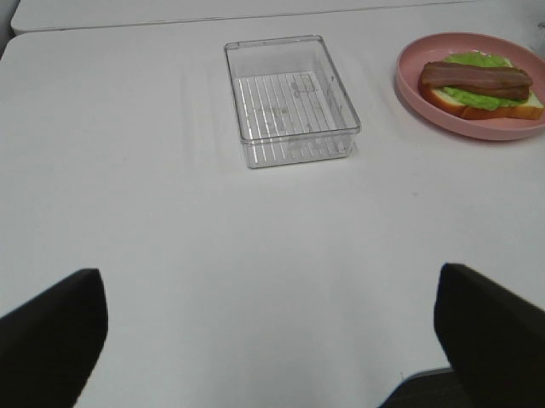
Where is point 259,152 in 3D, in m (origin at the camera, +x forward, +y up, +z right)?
(0.464, 0.036, -0.013)

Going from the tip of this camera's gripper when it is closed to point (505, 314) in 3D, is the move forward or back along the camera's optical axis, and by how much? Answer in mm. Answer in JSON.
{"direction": "back", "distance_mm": 30}

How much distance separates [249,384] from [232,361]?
22mm

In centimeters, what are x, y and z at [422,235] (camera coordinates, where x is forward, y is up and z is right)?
(42.2, -5.0, 15.2)

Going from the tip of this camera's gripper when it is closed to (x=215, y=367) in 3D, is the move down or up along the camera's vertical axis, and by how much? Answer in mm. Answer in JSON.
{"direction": "down", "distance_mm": 114}

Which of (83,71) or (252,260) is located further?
(83,71)

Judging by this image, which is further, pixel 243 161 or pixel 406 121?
pixel 406 121

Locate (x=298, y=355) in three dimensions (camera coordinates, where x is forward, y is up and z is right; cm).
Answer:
(34.4, -13.9, 2.2)

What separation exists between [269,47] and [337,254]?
307mm

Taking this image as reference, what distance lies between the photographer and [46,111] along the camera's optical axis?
537 mm

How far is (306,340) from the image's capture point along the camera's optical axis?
0.352 m

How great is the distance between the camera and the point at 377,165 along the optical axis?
48.5 cm

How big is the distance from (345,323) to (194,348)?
128mm

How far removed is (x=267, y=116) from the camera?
538mm

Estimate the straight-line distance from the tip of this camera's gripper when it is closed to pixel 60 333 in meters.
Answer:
0.054

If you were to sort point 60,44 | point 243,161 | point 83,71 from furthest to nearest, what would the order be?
point 60,44 → point 83,71 → point 243,161

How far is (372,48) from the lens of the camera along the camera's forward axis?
25.20 inches

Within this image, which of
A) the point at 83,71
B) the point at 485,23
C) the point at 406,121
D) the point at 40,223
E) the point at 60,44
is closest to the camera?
the point at 40,223

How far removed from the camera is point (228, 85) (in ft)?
1.899

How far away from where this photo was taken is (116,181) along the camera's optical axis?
0.464 meters

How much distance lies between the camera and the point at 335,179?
0.469 metres

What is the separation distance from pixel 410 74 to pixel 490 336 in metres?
0.543

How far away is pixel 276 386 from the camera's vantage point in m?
0.328

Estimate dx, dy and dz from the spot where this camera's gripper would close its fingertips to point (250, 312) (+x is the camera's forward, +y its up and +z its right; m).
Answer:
(0.246, -0.079, -0.017)

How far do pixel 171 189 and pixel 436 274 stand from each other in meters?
0.281

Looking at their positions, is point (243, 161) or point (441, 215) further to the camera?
point (243, 161)
